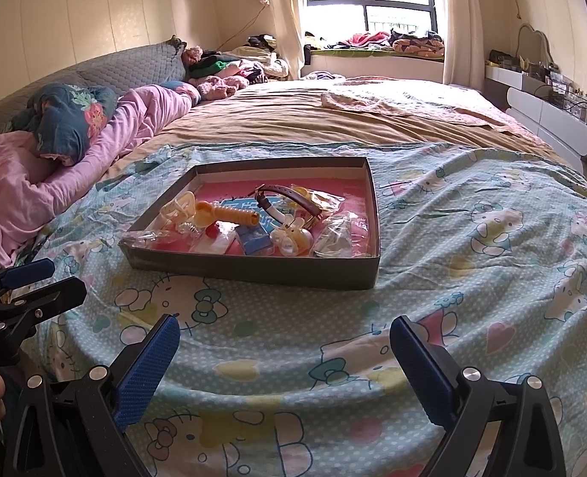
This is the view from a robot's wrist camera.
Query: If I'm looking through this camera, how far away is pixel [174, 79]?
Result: In this image, the depth of pixel [174, 79] is roughly 165.2 centimetres.
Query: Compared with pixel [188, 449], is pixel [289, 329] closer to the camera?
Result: No.
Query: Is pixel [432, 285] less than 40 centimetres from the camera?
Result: Yes.
